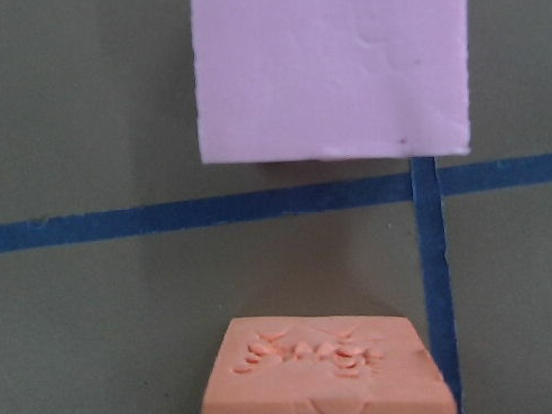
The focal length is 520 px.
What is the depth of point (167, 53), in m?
0.177
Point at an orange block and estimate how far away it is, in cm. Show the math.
Position in the image: (284, 369)
Edge pixels: (213, 369), (438, 369)
Size in the image = 438 - 213 = 225 px
True size ~ 6.1 cm
Distance = focal length * true size / size in the image = 520 * 6.1 / 225 = 14.1 cm
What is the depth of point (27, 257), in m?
0.181
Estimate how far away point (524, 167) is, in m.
0.181
